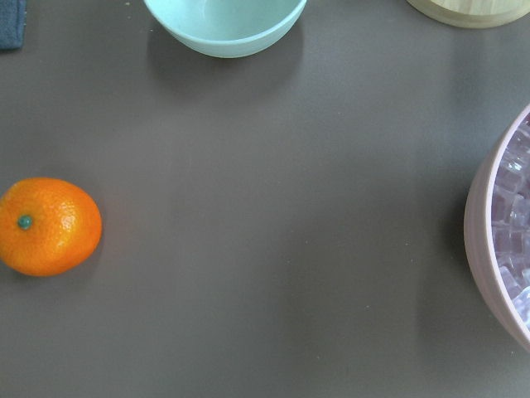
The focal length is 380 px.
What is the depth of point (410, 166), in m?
0.312
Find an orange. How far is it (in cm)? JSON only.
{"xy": [50, 226], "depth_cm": 26.0}
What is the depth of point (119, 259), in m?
0.309
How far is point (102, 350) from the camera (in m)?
0.298
